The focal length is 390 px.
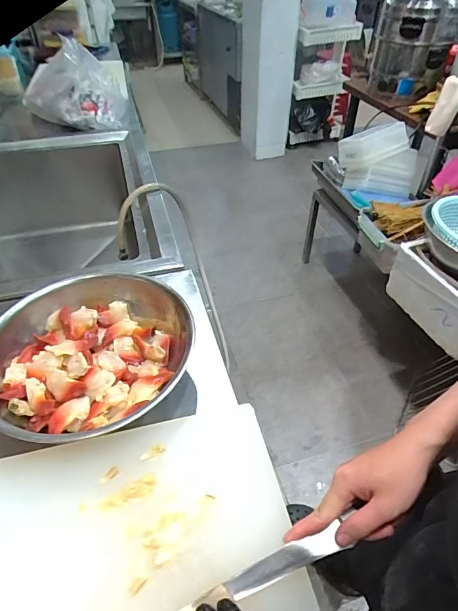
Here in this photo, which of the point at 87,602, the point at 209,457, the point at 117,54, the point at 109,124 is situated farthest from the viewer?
the point at 117,54

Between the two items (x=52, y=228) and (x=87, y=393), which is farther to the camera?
(x=52, y=228)

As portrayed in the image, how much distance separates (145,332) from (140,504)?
0.263 m

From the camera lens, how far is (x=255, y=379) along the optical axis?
1.586m

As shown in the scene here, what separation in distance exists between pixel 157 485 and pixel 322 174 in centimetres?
170.0

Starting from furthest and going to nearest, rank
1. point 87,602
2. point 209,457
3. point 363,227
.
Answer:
point 363,227, point 209,457, point 87,602

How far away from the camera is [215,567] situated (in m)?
0.377

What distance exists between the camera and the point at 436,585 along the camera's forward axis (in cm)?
28.9

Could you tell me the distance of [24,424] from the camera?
0.487 metres

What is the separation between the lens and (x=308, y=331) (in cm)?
176.5

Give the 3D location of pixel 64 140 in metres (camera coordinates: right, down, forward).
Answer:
(-0.485, -0.487, 1.138)

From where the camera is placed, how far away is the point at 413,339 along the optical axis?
1.703 meters

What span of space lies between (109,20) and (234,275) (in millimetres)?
1516

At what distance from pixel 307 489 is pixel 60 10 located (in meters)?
2.063

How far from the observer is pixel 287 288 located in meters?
1.992

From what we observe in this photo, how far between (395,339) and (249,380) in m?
0.693

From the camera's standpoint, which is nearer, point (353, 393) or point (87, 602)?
point (87, 602)

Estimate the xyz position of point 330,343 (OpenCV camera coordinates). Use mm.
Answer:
(450, 170, 1710)

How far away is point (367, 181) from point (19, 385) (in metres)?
1.510

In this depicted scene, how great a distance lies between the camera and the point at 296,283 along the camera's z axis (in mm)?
2031

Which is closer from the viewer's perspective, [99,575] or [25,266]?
[99,575]

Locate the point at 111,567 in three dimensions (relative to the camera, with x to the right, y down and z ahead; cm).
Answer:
(-11.8, 26.5, 39.0)

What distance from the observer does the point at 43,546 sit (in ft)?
1.313
